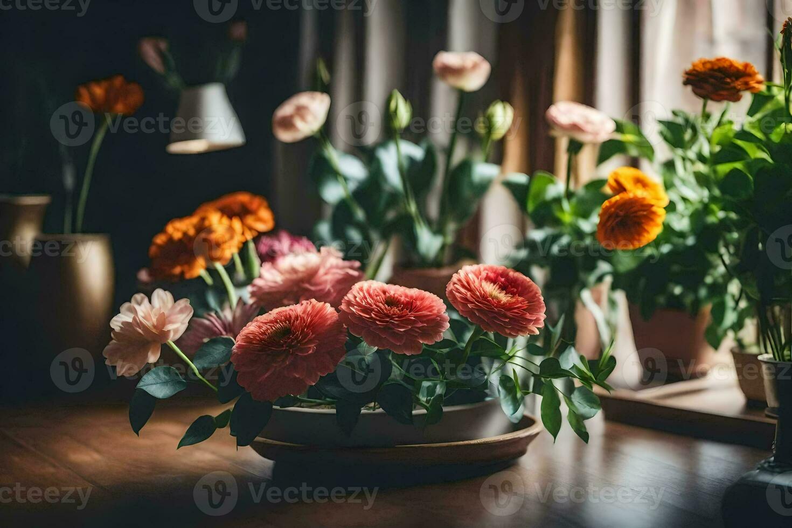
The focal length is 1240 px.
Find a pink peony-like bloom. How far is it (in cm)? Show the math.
Position in the image: (288, 350)
Endpoints: (237, 379), (340, 320)
Apparent size = sqrt((340 - 237)^2 + (379 - 320)^2) = 119 px
Actual size ≈ 9.6 cm
Depth = focal length * actual size / apparent size = 1240 * 9.6 / 119 = 100.0 cm
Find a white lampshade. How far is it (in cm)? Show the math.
Position in the image: (205, 121)
Endpoints: (176, 153), (227, 94)
Apparent size = sqrt((227 - 176)^2 + (153 - 94)^2) = 78 px
Actual size ≈ 10.9 cm
Depth = focal length * actual size / apparent size = 1240 * 10.9 / 78 = 173.3 cm
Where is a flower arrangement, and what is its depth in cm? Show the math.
Position in the image: (337, 335)
Endpoints: (119, 311), (611, 367)
Apparent size = sqrt((611 - 119)^2 + (367 - 311)^2) = 495 px
Actual size ≈ 42.3 cm
Depth = focal length * actual size / apparent size = 1240 * 42.3 / 495 = 106.0 cm
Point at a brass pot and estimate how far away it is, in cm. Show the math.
Position in the image: (74, 291)
Endpoints: (72, 234), (74, 347)
Apparent size = sqrt((74 - 72)^2 + (347 - 234)^2) = 113 px
Actual size ≈ 13.8 cm
Depth = focal length * actual size / apparent size = 1240 * 13.8 / 113 = 151.4 cm
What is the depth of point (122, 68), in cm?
201.1
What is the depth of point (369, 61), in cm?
203.7
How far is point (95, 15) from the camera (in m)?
1.984
